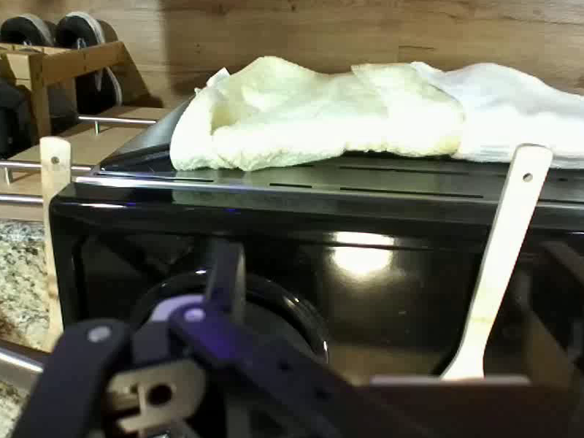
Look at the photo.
Does the point at [252, 144] or the point at [33, 300] sit farther from the camera? Tell me briefly.

Probably the point at [33, 300].

Is the point at [252, 412] nearer to the camera than the spoon located at [495, 270], or the other way round? Tell me briefly.

Looks like the point at [252, 412].

From the camera, how far is the point at [535, 389]? Tell me briefly.

Estimated at 3.8 inches.

I need to know: is the point at [376, 139] over 10 inches from the camera?

yes

Camera-to-point at [113, 285] range? Answer in a sentence.

I'd say 18.8 inches.

Could you estimate how far the point at [209, 138] is from the camera? Answer in a sentence.

It's 18.9 inches away.

Based on this photo, what's the distance between the spoon located at [495, 270] and the point at [113, 285]? Tell me briefly.

Looks like 12.8 inches.

